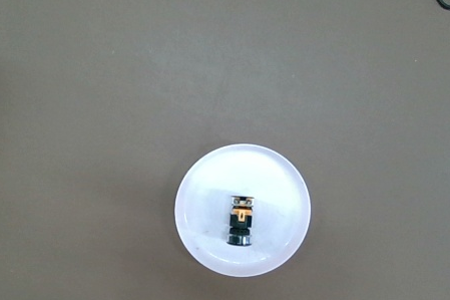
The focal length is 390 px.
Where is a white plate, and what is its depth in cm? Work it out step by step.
Position in the image: (249, 171)
Endpoints: (174, 210), (310, 210)
Size in the image = 310 − 174 = 136 px
Actual size ≈ 18.5 cm
Distance from the camera = focal length × actual size / size in the image = 390 × 18.5 / 136 = 53.1 cm
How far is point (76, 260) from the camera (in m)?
0.568
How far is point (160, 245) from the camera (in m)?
0.560
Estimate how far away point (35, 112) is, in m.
0.531
